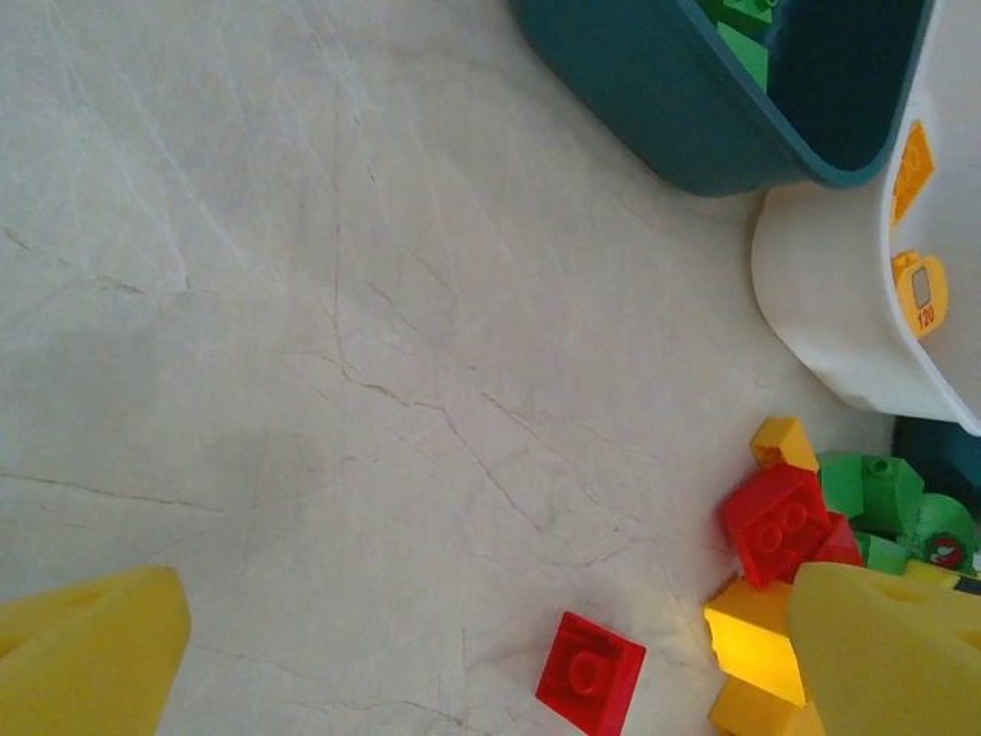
(1) Scanning this image left to right, as in English, would you reach the white container @ [825, 244] after or before the centre?
[A] after
[B] before
Solution: [A]
(2) With respect to the green lego @ [891, 483], does a rightward slide of the gripper in the camera image move it away from it or toward it?
[A] away from it
[B] toward it
Solution: [B]
(3) A pointer held at the red lego @ [587, 683] should indicate the green lego @ [891, 483]. Which way in the image does it aim horizontally, right or left?
[A] left
[B] right
Solution: [B]
(4) Which way do you tap the red lego @ [587, 683], left or right in this view, to open the gap between it and the green brick @ [883, 555]?
[A] left
[B] right
Solution: [A]
(5) If you pan a magnifier upward starting at the photo's bottom edge, which of the red lego @ [587, 683] or the green lego @ [891, 483] does it pass over first?
[A] the green lego
[B] the red lego
Solution: [B]
